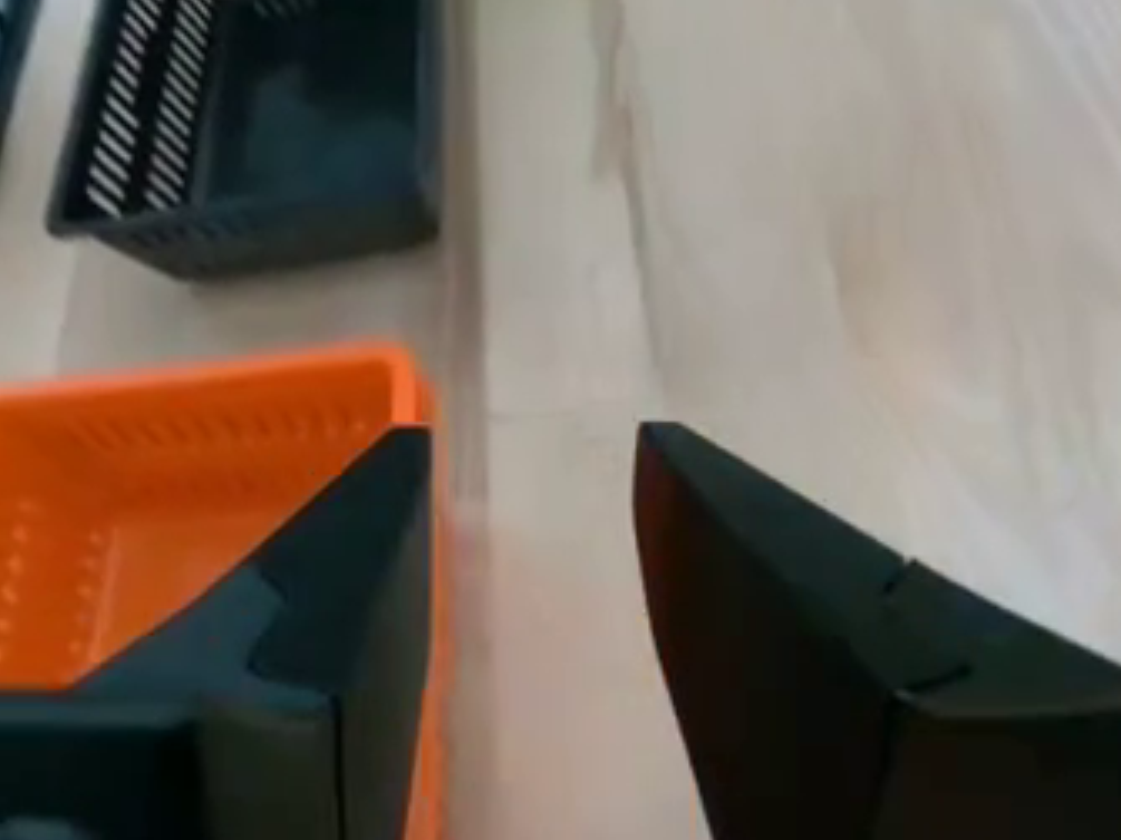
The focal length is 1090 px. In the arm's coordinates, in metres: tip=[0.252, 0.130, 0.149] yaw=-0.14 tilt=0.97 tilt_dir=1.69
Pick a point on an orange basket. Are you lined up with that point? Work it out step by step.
Orange basket: at (122, 476)
Going straight down, the gripper lands at: (726, 732)
Error right in the image ≈ -0.136 m
Error up in the image ≈ 0.063 m
Image right, in the arm's axes = (cos(yaw), sin(yaw)) = (cos(-0.14), sin(-0.14)) = (0.990, -0.140)
Image up, in the arm's axes = (-sin(yaw), cos(yaw)) = (0.140, 0.990)
Move = error right * image right + error up * image up = -0.136 * (0.990, -0.140) + 0.063 * (0.140, 0.990) = (-0.126, 0.081) m
Target = tip + move = (0.252, 0.130) + (-0.126, 0.081) = (0.126, 0.211) m
Distance to move = sqrt((-0.126)^2 + 0.081^2) = 0.150 m
Lined up (within 0.02 m)? 0.150 >= 0.02, so no
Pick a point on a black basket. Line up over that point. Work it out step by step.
Black basket: at (245, 162)
Going straight down, the gripper lands at: (726, 732)
Error right in the image ≈ -0.129 m
Error up in the image ≈ 0.185 m
Image right, in the arm's axes = (cos(yaw), sin(yaw)) = (cos(-0.14), sin(-0.14)) = (0.990, -0.140)
Image up, in the arm's axes = (-sin(yaw), cos(yaw)) = (0.140, 0.990)
Move = error right * image right + error up * image up = -0.129 * (0.990, -0.140) + 0.185 * (0.140, 0.990) = (-0.102, 0.201) m
Target = tip + move = (0.252, 0.130) + (-0.102, 0.201) = (0.150, 0.331) m
Distance to move = sqrt((-0.102)^2 + 0.201^2) = 0.225 m
Lined up already (within 0.02 m)? 0.225 >= 0.02, so no
